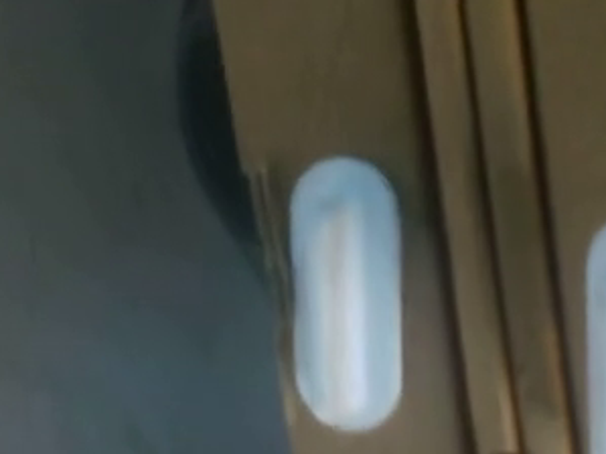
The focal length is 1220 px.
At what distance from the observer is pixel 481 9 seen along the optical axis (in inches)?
6.15

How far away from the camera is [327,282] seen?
166 millimetres

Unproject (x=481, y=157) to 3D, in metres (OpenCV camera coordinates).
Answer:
(0.023, -0.009, 0.160)

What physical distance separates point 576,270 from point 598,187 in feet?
0.036

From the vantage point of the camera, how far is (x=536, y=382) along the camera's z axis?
16.4 centimetres

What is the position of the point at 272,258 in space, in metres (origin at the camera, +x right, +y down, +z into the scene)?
(-0.004, 0.004, 0.173)

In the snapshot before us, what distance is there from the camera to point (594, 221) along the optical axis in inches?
6.17

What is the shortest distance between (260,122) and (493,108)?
32 mm

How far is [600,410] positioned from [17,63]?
0.348ft

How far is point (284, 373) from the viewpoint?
178 millimetres

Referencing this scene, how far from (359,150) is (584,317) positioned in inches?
1.44

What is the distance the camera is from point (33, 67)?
197 millimetres

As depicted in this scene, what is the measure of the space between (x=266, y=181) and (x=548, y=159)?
3.9 centimetres

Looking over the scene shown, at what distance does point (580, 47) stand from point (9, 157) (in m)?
0.096

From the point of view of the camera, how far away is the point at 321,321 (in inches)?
6.60

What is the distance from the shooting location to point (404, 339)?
0.170 meters

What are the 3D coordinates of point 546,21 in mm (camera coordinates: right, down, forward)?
(30, -25, 154)

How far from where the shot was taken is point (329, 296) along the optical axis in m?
0.166
